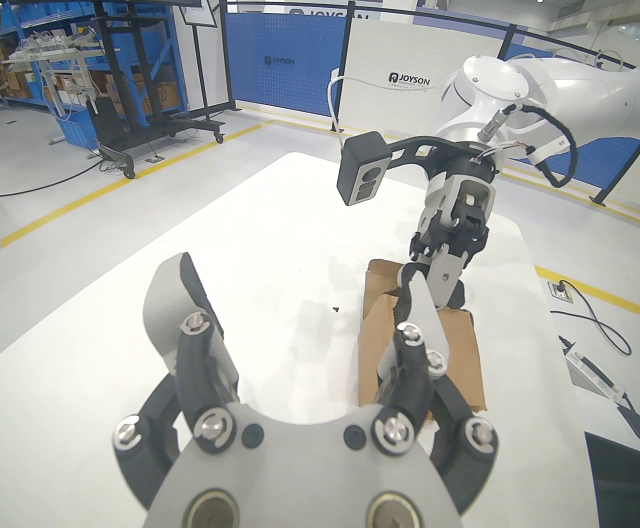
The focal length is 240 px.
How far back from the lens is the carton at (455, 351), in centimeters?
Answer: About 18.6 centimeters from the camera.
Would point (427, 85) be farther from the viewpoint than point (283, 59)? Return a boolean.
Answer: false
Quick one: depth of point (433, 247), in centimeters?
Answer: I'd estimate 20.5 centimeters.
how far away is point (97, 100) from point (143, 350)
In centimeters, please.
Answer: Roughly 226.9 centimeters in a straight line.
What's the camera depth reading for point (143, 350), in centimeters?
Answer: Approximately 23.8 centimeters.
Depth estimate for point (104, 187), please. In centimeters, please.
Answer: It's about 159.4 centimeters away.
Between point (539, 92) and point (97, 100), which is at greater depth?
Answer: Point (97, 100), I'd say.
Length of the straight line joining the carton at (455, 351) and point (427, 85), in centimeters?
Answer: roughly 304.5 centimeters
